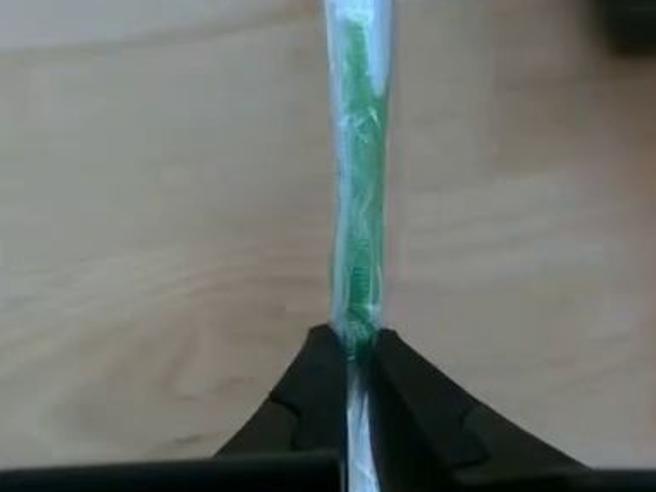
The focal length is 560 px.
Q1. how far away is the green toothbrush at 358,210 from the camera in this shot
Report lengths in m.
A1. 0.135

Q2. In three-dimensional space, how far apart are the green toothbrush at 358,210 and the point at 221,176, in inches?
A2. 1.3

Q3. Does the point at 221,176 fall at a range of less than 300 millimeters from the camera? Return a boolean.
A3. true

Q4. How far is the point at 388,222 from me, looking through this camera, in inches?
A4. 5.3

